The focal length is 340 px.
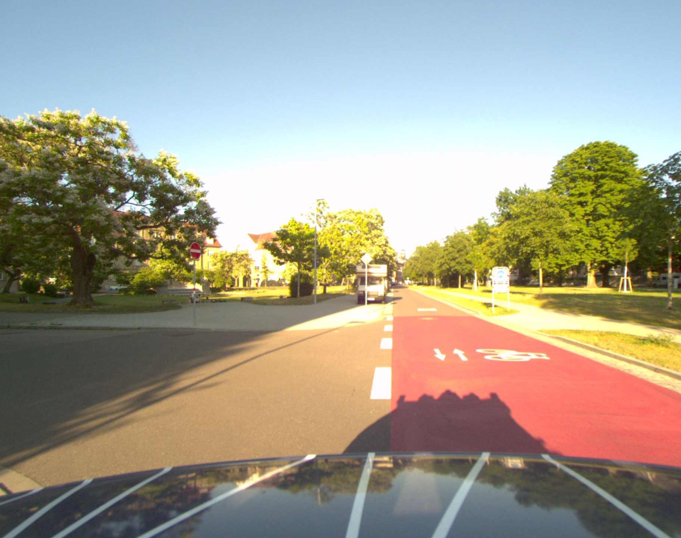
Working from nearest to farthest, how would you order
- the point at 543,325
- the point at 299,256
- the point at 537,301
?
the point at 543,325 < the point at 537,301 < the point at 299,256

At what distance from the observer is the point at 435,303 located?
23.8 m

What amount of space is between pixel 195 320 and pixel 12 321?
25.2 ft

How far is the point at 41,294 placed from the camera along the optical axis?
52.8 meters

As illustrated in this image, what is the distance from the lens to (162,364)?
279 inches

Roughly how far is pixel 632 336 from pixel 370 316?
1041 centimetres

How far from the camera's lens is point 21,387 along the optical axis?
5.87 meters

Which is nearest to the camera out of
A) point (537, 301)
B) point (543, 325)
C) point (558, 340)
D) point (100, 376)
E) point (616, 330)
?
point (100, 376)

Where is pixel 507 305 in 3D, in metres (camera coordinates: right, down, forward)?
(9.89, 2.16, 18.96)

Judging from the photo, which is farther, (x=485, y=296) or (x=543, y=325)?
(x=485, y=296)

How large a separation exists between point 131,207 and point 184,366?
17633 mm

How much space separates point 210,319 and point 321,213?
21618mm

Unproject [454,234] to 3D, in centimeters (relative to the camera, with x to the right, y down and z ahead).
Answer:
(1846, -538, 5259)

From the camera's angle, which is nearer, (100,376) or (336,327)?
(100,376)

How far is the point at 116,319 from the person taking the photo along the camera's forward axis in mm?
15135

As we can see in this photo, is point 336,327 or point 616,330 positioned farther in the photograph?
point 336,327

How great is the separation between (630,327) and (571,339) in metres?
3.22

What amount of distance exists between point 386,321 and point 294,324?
374cm

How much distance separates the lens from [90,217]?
14109mm

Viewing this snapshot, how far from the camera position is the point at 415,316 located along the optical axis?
51.4 ft

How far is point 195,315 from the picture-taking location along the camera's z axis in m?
16.2

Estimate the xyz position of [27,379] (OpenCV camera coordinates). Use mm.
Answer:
(-5419, 1946, 6419)

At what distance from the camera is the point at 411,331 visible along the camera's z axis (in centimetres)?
1058
